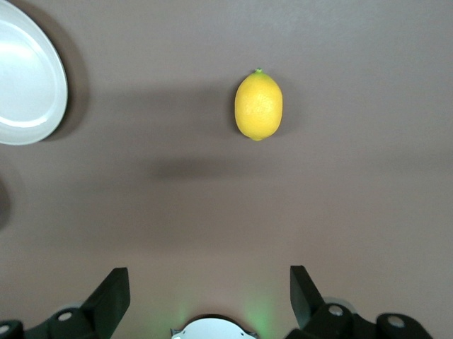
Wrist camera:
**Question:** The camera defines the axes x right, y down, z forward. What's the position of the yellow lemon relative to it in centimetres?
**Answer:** (3.8, -8.0, 33.8)

